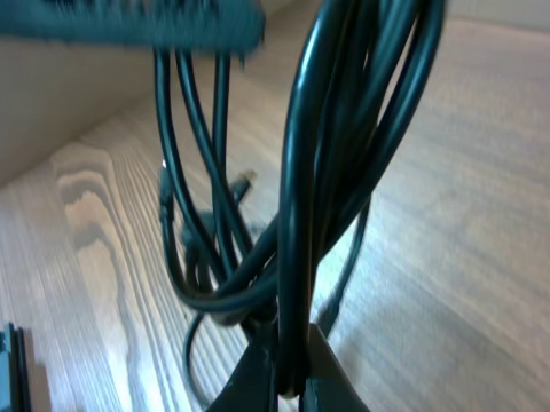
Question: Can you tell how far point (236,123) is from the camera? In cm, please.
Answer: 57.4 cm, roughly.

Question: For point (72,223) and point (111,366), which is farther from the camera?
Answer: Point (72,223).

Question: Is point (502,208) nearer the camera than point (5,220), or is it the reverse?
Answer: It's point (502,208).

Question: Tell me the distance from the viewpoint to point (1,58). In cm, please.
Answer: It's roughly 62.1 cm from the lens.

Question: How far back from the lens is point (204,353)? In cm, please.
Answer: Its depth is about 34.0 cm.

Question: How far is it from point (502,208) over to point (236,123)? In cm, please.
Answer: About 38.5 cm, straight-line.

